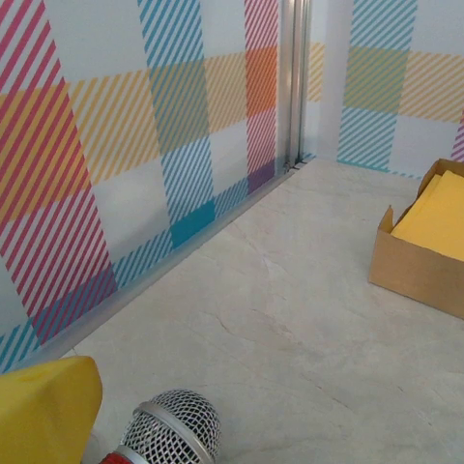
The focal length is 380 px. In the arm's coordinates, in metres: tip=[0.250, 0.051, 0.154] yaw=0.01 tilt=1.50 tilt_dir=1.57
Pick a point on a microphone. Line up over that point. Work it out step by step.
Microphone: pixel (171, 429)
Going straight down, the gripper lands: below the picture
Gap right in the picture: about -0.049 m
Gap up in the picture: about 0.042 m
Picture right, in the arm's axes = (cos(yaw), sin(yaw)) = (cos(0.01), sin(0.01)) = (1.000, 0.010)
Picture up, in the arm's axes = (-sin(yaw), cos(yaw)) = (-0.010, 1.000)
Move = gap right * picture right + gap up * picture up = -0.049 * (1.000, 0.010) + 0.042 * (-0.010, 1.000) = (-0.049, 0.042) m
Goal = tip + move = (0.250, 0.051) + (-0.049, 0.042) = (0.201, 0.093) m
Length of the move = sqrt((-0.049)^2 + 0.042^2) = 0.065 m
Already lined up (within 0.02 m)? 0.065 >= 0.02, so no
